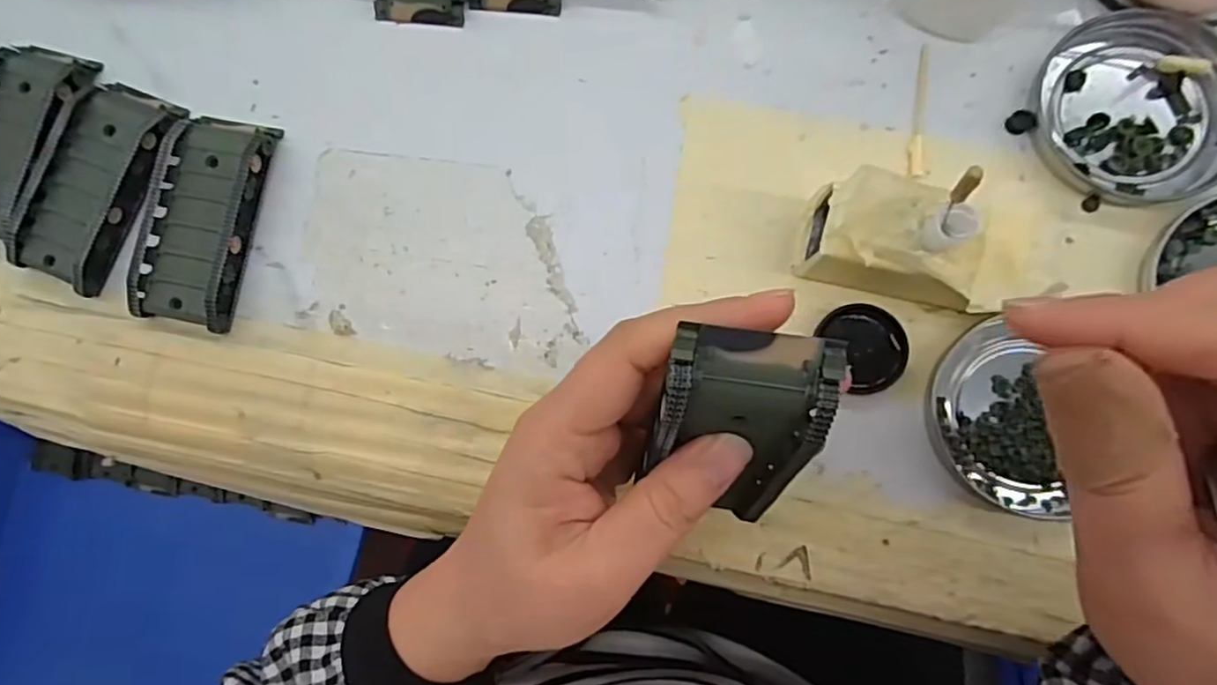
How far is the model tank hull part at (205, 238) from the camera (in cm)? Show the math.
Edges: (226, 120), (173, 319)
Physical size ≈ 9.3 cm
Apparent size = √((226 - 173)² + (319 - 120)²) = 206 px
Focal length ≈ 660 px
Distance from the camera = focal length × physical size / apparent size = 660 × 9.3 / 206 = 29.8 cm
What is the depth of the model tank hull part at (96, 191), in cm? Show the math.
Edges: (138, 91), (50, 275)
Physical size ≈ 9.5 cm
Apparent size = √((138 - 50)² + (275 - 91)²) = 204 px
Distance from the camera = focal length × physical size / apparent size = 660 × 9.5 / 204 = 30.7 cm
